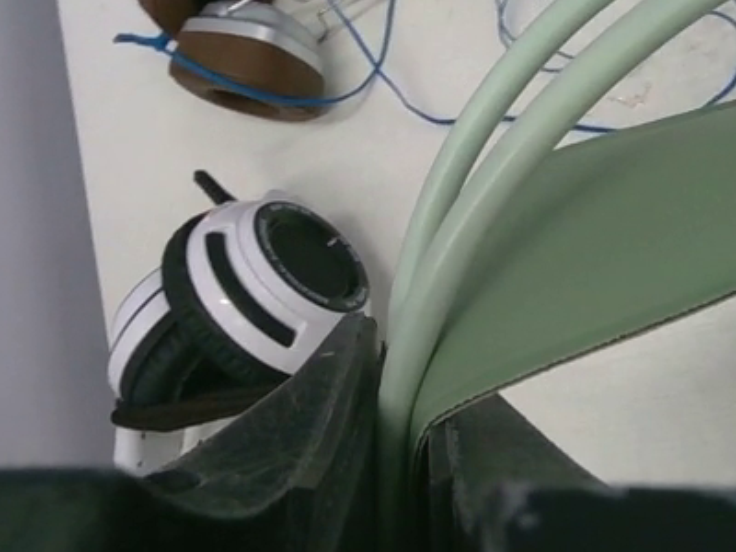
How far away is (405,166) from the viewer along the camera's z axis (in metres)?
0.42

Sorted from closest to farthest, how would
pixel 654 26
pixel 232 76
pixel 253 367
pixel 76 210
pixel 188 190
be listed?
pixel 654 26 < pixel 253 367 < pixel 232 76 < pixel 188 190 < pixel 76 210

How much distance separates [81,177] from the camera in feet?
1.97

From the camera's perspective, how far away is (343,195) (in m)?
0.44

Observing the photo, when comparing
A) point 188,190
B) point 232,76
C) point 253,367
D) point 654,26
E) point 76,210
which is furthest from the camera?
point 76,210

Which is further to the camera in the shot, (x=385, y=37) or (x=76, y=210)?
(x=76, y=210)

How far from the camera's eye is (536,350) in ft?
0.33

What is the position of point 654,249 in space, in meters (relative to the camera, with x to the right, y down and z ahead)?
(0.039, -0.004, 0.105)

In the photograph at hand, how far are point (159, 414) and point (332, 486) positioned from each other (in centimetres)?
33.3

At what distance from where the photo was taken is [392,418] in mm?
103

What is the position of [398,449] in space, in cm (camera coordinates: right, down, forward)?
(0.4, 2.3, 10.6)

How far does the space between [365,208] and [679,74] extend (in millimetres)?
174

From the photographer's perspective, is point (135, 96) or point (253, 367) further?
point (135, 96)

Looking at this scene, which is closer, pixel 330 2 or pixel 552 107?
pixel 552 107

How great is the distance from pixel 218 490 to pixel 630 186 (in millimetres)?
74

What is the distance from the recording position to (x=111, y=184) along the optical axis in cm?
54.1

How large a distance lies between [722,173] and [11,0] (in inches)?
23.50

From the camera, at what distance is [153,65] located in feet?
1.72

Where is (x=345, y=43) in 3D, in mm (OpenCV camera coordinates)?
(-12, -129, 439)

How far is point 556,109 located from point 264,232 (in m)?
0.27

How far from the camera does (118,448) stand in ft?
1.42

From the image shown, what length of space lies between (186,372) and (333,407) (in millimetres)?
292

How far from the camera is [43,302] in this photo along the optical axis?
1.799 feet
